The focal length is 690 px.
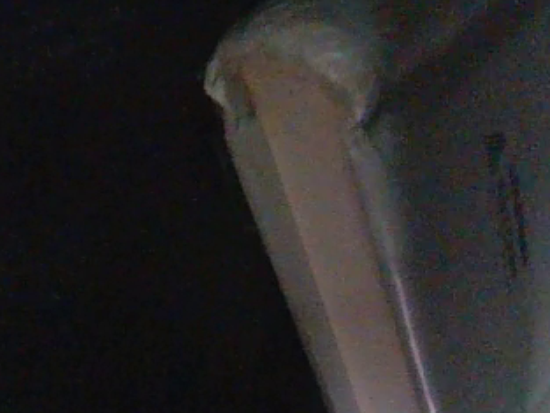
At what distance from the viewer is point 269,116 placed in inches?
2.83

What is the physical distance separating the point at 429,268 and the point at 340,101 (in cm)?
2.2

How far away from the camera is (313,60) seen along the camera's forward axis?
6.6 centimetres

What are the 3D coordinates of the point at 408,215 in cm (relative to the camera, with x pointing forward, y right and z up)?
(7.1, 1.4, -0.1)

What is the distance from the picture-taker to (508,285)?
0.089 m

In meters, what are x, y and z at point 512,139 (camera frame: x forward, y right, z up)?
(0.082, 0.028, 0.008)

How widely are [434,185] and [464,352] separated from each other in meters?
0.024

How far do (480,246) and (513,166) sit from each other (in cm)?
1.1

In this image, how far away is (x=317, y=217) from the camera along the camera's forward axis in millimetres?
76

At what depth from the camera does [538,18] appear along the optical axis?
0.262ft

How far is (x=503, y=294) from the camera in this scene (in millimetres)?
88

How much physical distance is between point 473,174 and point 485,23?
0.016 meters

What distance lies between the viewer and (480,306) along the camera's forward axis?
0.085 metres

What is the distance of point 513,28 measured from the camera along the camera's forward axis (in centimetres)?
7.7

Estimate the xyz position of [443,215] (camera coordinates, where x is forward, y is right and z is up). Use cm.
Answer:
(7.5, 1.9, -0.1)

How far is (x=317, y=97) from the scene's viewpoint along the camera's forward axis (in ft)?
0.220

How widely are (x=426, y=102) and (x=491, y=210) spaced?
20 mm
